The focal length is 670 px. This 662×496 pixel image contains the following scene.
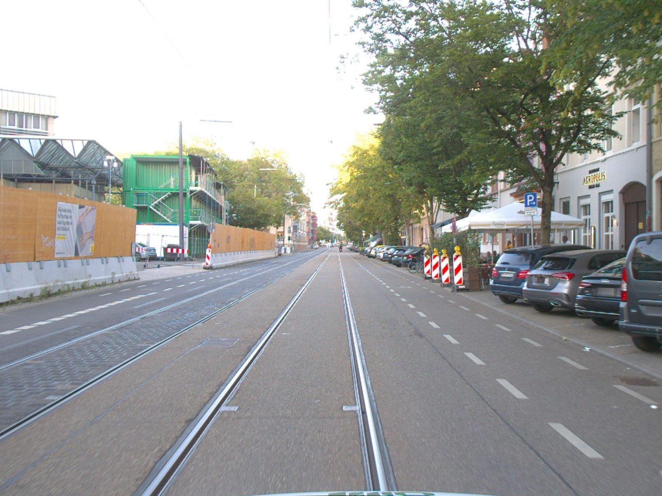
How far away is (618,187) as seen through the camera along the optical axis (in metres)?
25.3

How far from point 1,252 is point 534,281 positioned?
13.9 m

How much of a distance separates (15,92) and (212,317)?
62805 millimetres

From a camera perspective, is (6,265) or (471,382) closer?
(471,382)

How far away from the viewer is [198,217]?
58281mm

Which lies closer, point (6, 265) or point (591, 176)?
point (6, 265)

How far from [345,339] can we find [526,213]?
433 inches

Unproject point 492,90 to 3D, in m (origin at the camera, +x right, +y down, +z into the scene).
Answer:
(4.55, -4.25, 18.76)

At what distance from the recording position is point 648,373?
345 inches

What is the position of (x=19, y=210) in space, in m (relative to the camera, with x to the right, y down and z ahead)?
(-8.80, -1.02, 19.07)

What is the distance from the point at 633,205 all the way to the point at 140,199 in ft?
150

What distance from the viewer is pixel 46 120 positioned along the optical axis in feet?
231

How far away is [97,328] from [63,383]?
5.26 metres

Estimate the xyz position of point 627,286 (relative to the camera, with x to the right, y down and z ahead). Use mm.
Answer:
(4513, 561, 10078)

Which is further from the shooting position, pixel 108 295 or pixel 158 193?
pixel 158 193

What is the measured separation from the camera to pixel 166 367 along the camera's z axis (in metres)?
8.47

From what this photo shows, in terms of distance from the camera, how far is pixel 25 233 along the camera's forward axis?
63.8ft

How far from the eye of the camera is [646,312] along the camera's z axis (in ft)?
31.4

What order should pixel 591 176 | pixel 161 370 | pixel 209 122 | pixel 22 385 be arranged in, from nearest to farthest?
pixel 22 385, pixel 161 370, pixel 591 176, pixel 209 122

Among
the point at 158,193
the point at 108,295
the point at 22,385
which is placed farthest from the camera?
the point at 158,193

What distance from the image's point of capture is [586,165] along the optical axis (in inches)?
1127

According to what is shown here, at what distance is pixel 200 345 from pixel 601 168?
2150 cm

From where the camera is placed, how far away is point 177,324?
13201mm
